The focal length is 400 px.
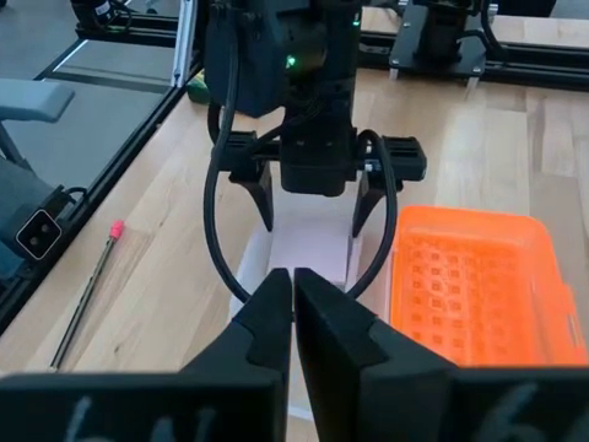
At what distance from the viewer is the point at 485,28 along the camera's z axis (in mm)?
562

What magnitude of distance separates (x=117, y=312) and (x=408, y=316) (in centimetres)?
28.1

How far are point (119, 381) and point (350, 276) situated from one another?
0.370 metres

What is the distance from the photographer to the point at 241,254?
1.382 feet

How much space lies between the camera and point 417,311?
1.218 feet

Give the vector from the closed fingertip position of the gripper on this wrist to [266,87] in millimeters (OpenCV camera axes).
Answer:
(-18, -100, 132)

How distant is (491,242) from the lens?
41.3 cm

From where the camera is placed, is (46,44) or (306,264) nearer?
(306,264)

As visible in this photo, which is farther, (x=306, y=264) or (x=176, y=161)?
(x=176, y=161)

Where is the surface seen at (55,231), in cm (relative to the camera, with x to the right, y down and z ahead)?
(-26.7, 1.2, 42.1)

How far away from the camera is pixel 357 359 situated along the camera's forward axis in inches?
2.52

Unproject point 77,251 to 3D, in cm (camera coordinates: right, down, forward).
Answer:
(-24.9, 3.5, 43.5)

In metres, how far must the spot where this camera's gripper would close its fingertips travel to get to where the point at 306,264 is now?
0.299

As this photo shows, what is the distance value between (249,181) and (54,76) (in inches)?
104.15

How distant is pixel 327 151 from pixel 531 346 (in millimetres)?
240

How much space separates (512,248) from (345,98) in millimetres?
241

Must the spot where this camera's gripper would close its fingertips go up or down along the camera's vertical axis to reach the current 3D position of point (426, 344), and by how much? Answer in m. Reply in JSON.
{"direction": "down", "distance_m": 0.088}

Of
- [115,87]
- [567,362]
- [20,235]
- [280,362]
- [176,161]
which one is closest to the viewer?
[280,362]

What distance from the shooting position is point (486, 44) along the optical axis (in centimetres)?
58.3

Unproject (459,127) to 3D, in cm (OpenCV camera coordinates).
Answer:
(21.0, -12.1, 52.8)

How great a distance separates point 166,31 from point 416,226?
574 mm

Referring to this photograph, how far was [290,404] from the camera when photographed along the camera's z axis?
1.070ft

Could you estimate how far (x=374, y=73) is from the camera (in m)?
0.611

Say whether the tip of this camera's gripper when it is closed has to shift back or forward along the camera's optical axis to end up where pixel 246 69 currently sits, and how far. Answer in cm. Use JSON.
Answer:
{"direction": "forward", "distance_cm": 13.4}

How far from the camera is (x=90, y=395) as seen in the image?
33 mm

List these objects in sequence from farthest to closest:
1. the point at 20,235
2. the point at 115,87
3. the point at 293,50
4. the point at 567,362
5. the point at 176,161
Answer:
the point at 115,87, the point at 176,161, the point at 20,235, the point at 567,362, the point at 293,50

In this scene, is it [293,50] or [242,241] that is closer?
[293,50]
